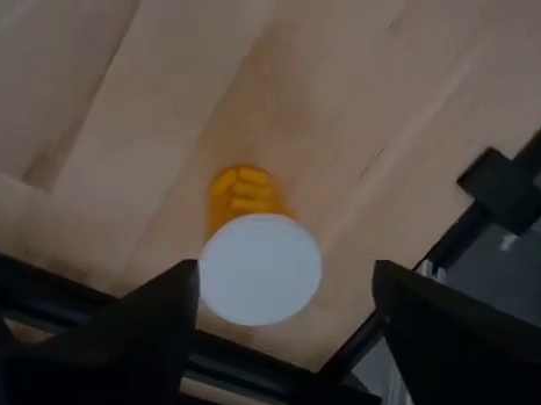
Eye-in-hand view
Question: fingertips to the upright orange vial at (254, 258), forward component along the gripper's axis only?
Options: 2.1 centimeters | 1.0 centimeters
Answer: 2.1 centimeters

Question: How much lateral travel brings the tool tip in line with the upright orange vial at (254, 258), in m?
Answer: Left by 0.011 meters.

